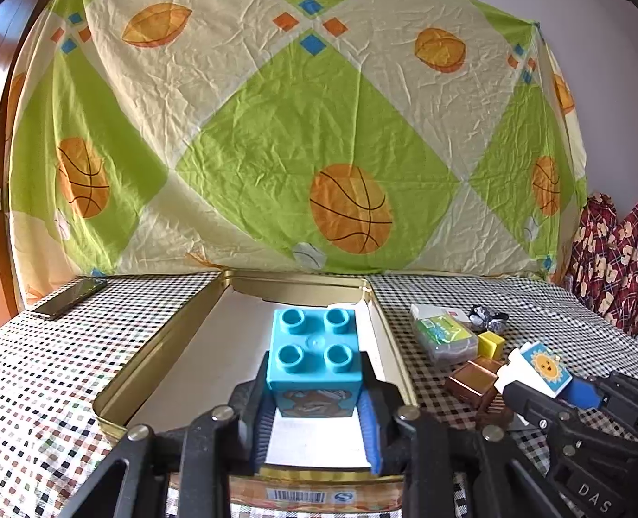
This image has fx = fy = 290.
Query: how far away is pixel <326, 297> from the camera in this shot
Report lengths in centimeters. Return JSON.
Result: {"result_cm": 38.1}
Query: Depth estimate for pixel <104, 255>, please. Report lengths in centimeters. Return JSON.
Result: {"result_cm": 42.1}
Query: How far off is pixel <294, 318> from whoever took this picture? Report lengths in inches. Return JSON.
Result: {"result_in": 3.9}
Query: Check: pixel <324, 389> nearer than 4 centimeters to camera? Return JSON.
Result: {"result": false}
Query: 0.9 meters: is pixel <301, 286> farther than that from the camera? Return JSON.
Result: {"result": false}
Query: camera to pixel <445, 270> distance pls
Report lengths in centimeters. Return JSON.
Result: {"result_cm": 56.8}
